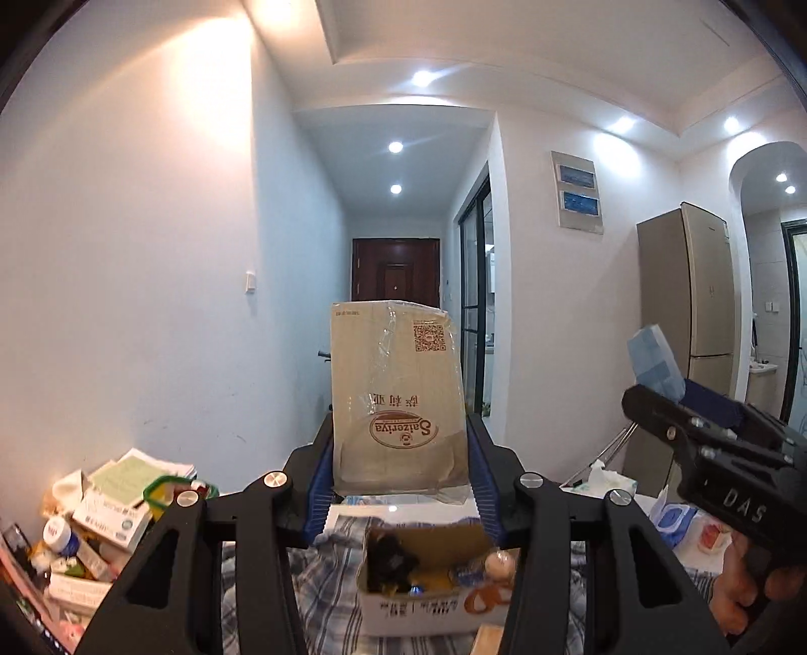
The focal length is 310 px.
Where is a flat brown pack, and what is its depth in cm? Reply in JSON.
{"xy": [396, 398], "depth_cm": 10.6}
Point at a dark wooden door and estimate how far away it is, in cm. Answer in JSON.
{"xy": [396, 272], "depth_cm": 418.7}
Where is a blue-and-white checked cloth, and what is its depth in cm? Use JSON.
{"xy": [328, 580], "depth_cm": 34.1}
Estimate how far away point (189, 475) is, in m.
0.516
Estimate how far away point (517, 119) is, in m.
1.449
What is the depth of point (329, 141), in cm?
195.7
